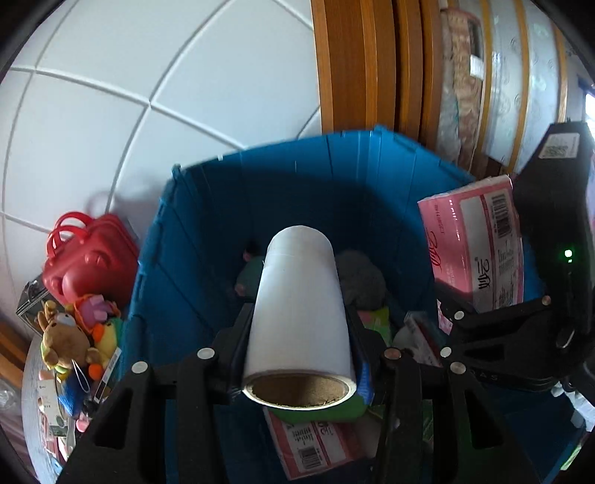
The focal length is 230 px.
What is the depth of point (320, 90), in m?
0.484
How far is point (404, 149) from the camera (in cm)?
31.1
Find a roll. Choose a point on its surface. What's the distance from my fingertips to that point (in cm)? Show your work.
Where the fingertips would meet: at (297, 311), depth ≈ 13.1 cm
Roll: at (298, 365), depth ≈ 6.9 cm
Ahead = object depth - fingertip depth = 6.9 - 13.1 = -6.2 cm
Right of the fingertips ≈ 0.0 cm
Down from the fingertips ≈ 0.2 cm
Straight-line distance = √(ahead² + right² + down²) = √((-6.2)² + 0.0² + 0.2²) = 6.2 cm
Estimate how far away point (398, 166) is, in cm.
33.8
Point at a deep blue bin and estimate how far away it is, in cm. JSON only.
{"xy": [356, 187], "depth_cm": 44.3}
